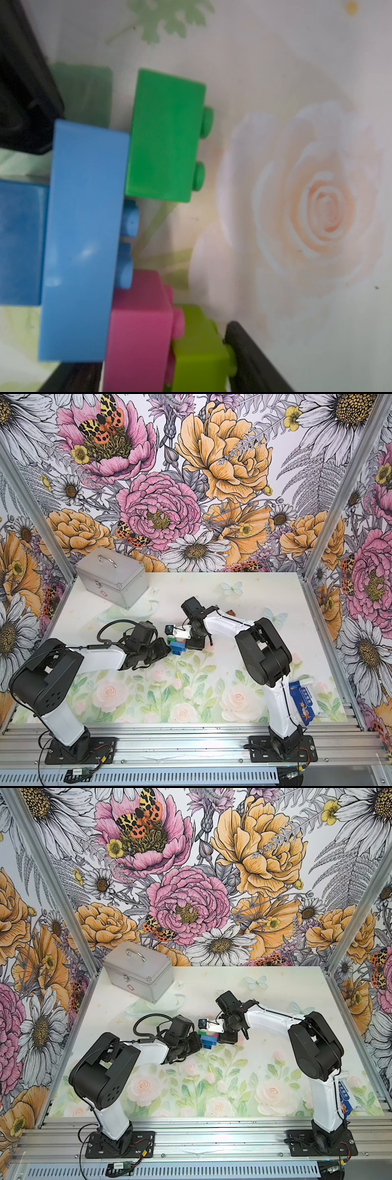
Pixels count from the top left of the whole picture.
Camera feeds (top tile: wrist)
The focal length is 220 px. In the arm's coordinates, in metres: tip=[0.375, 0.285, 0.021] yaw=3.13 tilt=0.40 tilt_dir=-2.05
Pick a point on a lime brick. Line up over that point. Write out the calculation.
Lime brick: pixel (199, 353)
Going straight down, the gripper lands at: (166, 329)
Gap right in the image ≈ 0.009 m
Gap up in the image ≈ 0.003 m
Image right, in the arm's axes = (cos(yaw), sin(yaw)) = (cos(3.13), sin(3.13)) = (-1.000, 0.012)
Image up, in the arm's axes = (-sin(yaw), cos(yaw)) = (-0.012, -1.000)
Move = gap right × image right + gap up × image up = 0.009 × (-1.000, 0.012) + 0.003 × (-0.012, -1.000) = (-0.009, -0.003) m
New position = tip + move = (0.375, 0.285) + (-0.009, -0.003) = (0.366, 0.282) m
Length of the move = √((-0.009)² + (-0.003)²) = 0.009 m
Lined up before the move (within 0.02 m)? 0.009 < 0.02, so yes
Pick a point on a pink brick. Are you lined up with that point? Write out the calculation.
Pink brick: pixel (138, 335)
Going straight down, the gripper lands at: (166, 329)
Gap right in the image ≈ -0.013 m
Gap up in the image ≈ 0.013 m, after correcting for the viewing angle (in raw pixels, the point is below the landing spot)
Image right, in the arm's axes = (cos(yaw), sin(yaw)) = (cos(3.13), sin(3.13)) = (-1.000, 0.012)
Image up, in the arm's axes = (-sin(yaw), cos(yaw)) = (-0.012, -1.000)
Move = gap right × image right + gap up × image up = -0.013 × (-1.000, 0.012) + 0.013 × (-0.012, -1.000) = (0.013, -0.013) m
New position = tip + move = (0.375, 0.285) + (0.013, -0.013) = (0.388, 0.272) m
Length of the move = √(0.013² + (-0.013)²) = 0.018 m
Lined up (within 0.02 m)? 0.018 < 0.02, so yes
